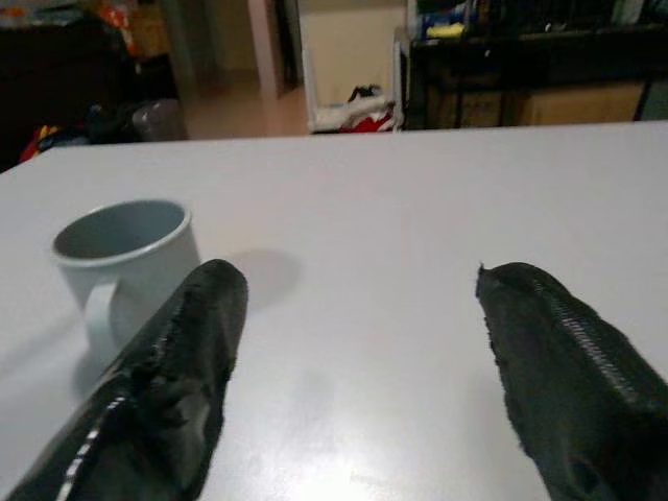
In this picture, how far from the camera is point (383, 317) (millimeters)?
That's 296 millimeters.

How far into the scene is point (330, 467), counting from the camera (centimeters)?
Maybe 21.3 centimeters.

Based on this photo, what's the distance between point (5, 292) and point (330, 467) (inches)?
About 12.5 inches.

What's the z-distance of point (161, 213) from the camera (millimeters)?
It's roughly 282 millimeters from the lens.

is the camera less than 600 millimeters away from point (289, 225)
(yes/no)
Yes

